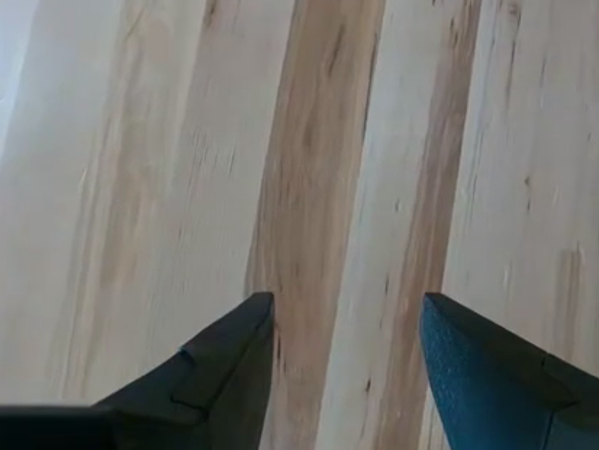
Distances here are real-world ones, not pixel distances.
| measured distance the spot at (112,128) to the spot at (90,357) | 11 cm |
| the spot at (199,208) camera range | 22 cm |
| the spot at (511,248) z distance from camera | 20 cm |
| the spot at (90,357) depth from viewpoint | 22 cm |
| distance from the spot at (560,32) to the spot at (511,248) | 10 cm |
| sensor-to-spot at (112,128) distance | 24 cm |
| the spot at (567,315) camera range | 20 cm |
| true distance the spot at (199,208) to the spot at (567,315) | 17 cm |
